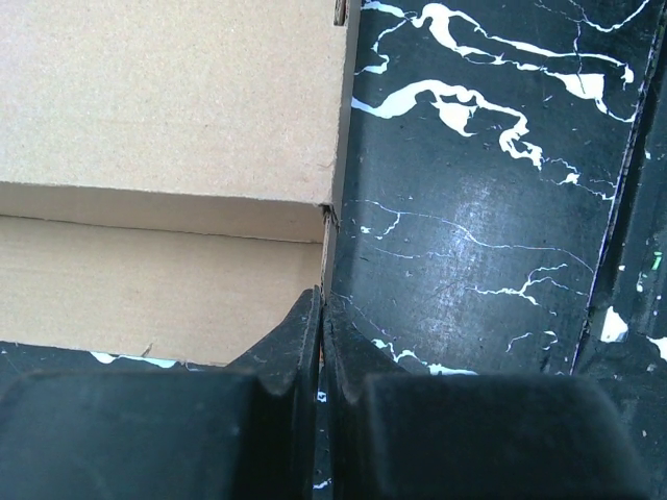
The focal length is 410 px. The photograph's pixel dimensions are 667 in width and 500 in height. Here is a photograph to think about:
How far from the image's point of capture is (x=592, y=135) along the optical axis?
186mm

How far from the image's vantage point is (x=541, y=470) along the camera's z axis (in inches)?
1.13

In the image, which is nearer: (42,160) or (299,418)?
(299,418)

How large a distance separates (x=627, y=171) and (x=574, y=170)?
24 mm

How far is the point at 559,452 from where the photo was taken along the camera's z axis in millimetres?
29

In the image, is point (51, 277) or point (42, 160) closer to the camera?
point (42, 160)

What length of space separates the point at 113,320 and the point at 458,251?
16.1cm

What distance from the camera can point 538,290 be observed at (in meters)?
0.180

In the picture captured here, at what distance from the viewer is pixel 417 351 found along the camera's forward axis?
0.180 m

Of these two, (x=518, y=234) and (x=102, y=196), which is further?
(x=518, y=234)

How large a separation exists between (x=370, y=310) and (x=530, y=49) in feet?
0.480

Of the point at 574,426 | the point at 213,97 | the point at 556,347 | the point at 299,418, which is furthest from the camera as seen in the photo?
the point at 556,347

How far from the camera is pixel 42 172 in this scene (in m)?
0.133

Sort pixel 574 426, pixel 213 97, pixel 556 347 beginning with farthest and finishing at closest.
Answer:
pixel 556 347, pixel 213 97, pixel 574 426

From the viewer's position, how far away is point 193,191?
0.423 feet

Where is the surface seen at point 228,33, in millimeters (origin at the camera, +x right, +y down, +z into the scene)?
(-33, -73, 135)

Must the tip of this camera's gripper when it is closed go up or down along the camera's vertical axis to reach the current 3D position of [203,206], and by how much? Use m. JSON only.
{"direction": "up", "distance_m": 0.035}

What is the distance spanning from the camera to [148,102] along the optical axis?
134 mm

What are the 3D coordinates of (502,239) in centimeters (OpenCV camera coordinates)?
(8.0, -0.6, 18.4)

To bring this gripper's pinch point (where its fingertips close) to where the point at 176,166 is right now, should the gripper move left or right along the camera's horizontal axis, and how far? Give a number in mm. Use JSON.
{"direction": "left", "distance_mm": 46}

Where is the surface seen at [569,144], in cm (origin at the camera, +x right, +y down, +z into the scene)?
(11.2, -5.0, 18.7)

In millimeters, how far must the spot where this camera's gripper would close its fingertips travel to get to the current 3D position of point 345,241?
47

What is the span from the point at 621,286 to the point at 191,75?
0.197 metres

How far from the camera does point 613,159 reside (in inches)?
7.27

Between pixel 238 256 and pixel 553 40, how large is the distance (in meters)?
0.182

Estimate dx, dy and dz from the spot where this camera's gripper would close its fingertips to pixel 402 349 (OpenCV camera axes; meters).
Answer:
(0.036, 0.024, 0.031)

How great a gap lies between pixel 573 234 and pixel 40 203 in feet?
0.741
